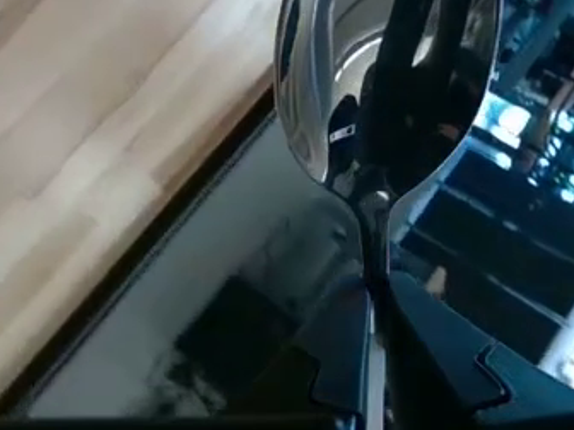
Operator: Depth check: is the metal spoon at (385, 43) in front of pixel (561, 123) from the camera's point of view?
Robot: Yes.
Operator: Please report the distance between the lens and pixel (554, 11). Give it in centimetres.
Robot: 314.2 centimetres.
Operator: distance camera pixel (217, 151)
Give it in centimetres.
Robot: 52.6 centimetres.
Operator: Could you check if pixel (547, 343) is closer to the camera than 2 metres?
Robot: No.
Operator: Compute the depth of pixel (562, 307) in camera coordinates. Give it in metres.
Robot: 4.013 metres.
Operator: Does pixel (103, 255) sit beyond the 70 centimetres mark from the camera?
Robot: No.
